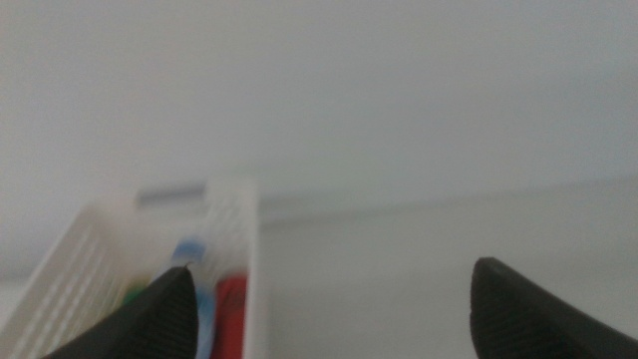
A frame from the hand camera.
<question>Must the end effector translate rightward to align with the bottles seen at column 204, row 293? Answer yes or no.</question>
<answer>no</answer>
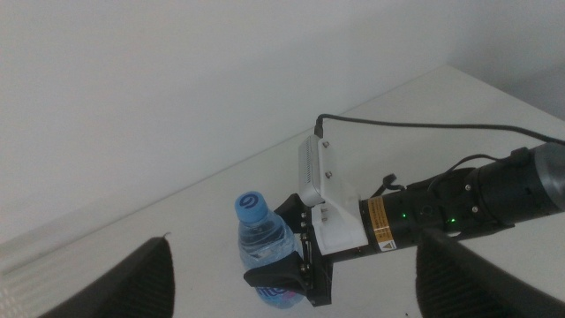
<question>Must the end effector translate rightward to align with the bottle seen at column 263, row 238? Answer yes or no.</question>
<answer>no</answer>
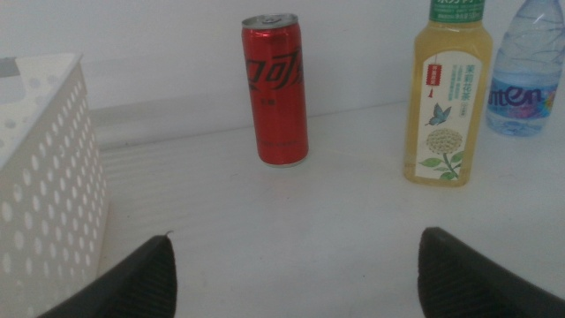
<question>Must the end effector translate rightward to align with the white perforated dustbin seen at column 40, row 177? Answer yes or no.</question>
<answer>no</answer>
